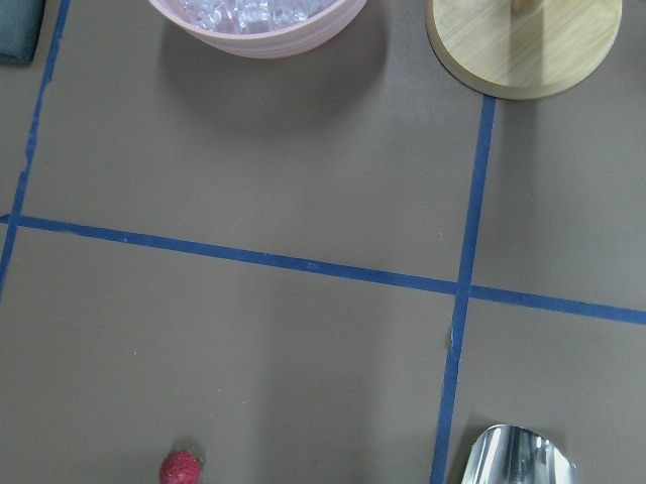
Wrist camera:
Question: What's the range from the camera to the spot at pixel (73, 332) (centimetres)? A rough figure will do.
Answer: 40 cm

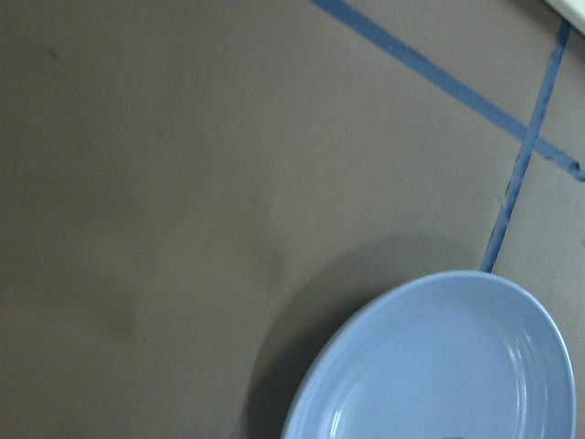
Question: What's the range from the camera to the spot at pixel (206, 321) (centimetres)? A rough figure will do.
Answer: 23 cm

